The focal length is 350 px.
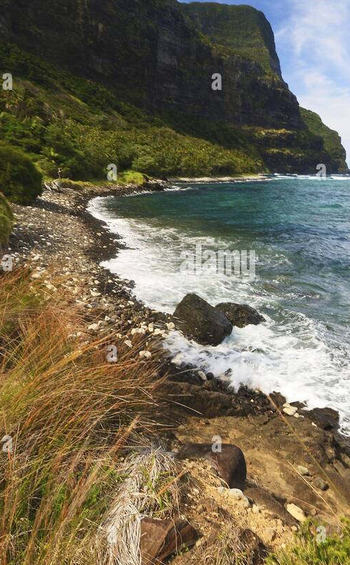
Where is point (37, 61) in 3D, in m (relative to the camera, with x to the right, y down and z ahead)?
(-28.03, -46.31, 79.90)

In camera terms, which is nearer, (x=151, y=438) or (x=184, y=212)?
(x=151, y=438)

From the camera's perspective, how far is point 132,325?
26.4 feet

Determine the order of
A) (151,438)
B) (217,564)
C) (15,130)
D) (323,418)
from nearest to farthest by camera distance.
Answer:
(217,564), (151,438), (323,418), (15,130)

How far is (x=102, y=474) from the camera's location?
2782 mm

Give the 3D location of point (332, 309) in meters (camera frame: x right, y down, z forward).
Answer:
(4.92, 0.85, 10.31)

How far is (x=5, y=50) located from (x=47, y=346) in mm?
89332

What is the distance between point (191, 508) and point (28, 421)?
156 centimetres

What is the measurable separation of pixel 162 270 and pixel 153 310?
4.21 meters

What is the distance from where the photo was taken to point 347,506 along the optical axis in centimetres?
400

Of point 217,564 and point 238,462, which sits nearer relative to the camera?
point 217,564

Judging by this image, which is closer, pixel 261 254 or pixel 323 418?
pixel 323 418

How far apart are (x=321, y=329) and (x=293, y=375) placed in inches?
107

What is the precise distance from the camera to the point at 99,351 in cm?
416

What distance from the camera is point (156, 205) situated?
109ft

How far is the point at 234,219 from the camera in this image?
2781 centimetres

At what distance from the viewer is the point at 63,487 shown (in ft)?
8.14

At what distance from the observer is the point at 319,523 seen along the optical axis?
3424 millimetres

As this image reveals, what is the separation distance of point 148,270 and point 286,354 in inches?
262

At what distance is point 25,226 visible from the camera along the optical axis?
14998mm

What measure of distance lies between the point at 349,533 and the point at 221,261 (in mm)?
13822

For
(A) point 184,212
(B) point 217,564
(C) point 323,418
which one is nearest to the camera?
(B) point 217,564

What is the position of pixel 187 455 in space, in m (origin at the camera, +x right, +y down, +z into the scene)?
(0.15, 1.93, 3.81)
